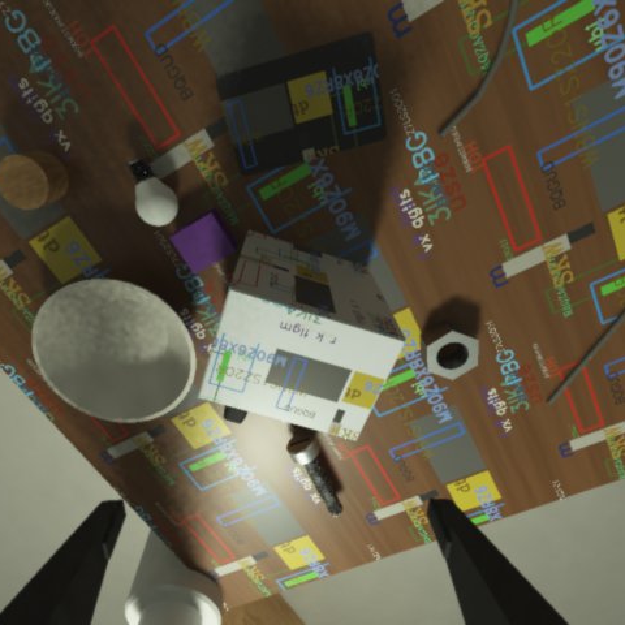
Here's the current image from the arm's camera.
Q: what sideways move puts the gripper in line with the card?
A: Right by 1.6 centimetres
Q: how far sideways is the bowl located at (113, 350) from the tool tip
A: Left by 11.2 centimetres
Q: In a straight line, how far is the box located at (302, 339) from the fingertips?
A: About 7.8 centimetres
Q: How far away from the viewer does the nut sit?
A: About 29.8 centimetres
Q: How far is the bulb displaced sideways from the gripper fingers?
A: Left by 6.8 centimetres
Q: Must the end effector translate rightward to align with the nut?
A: Yes
